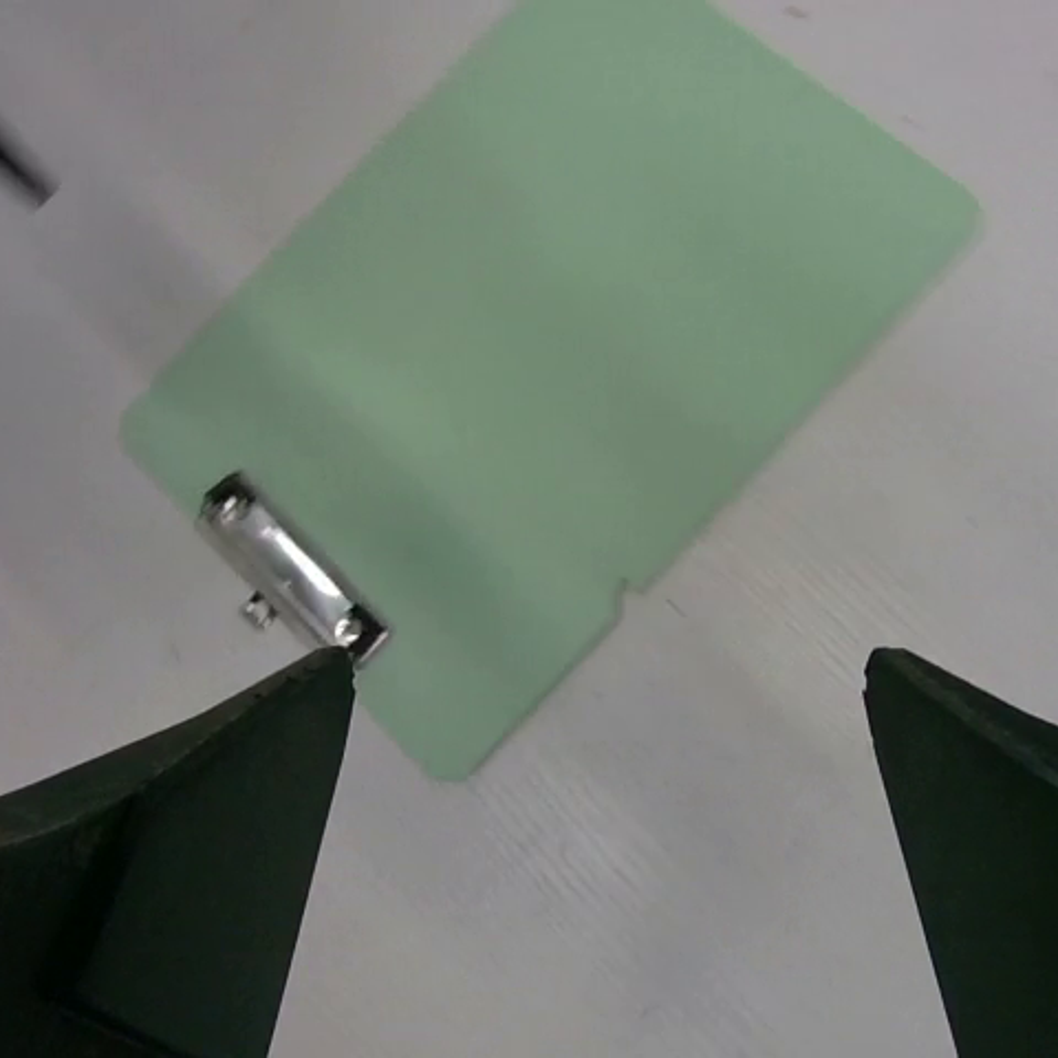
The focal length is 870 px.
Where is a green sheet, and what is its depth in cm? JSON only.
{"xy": [560, 314], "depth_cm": 35.2}
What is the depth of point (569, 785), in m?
0.324
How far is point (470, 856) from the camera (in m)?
0.327
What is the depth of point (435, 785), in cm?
33.3
